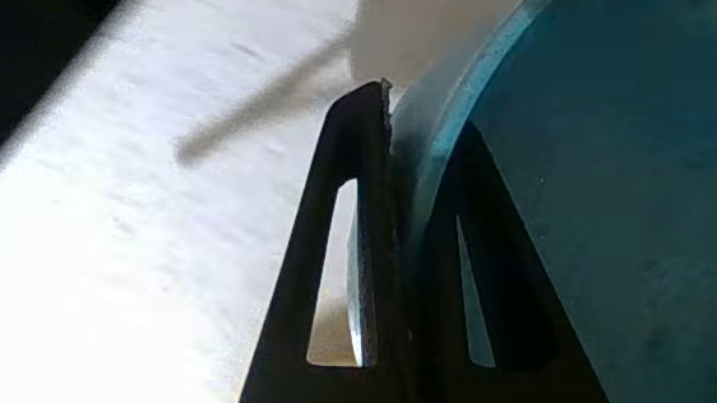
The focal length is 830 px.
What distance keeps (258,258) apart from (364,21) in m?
0.105

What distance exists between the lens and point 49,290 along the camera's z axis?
1.034 ft

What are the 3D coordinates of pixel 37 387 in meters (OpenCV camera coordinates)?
(-0.122, 0.070, 0.314)

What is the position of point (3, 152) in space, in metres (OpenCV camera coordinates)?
(-0.139, -0.019, 0.316)

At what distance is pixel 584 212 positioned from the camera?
167 mm

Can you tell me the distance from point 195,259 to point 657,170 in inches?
7.93

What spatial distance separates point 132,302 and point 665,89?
22.2 cm

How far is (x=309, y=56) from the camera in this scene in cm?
33.5

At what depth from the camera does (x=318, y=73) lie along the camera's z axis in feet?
1.102

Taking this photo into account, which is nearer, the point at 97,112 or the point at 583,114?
the point at 583,114

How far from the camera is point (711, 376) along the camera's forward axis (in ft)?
0.570

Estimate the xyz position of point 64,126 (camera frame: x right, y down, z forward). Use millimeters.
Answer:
(-116, -30, 320)

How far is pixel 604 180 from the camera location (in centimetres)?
16.7

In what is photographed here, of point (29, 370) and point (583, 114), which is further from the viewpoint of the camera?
point (29, 370)

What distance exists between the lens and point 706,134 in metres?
0.168

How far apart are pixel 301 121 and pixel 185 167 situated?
0.050 metres

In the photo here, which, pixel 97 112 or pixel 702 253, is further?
pixel 97 112

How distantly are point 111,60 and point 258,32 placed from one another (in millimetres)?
60

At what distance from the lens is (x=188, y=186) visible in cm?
32.7

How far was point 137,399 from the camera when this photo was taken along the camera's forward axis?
0.318 metres
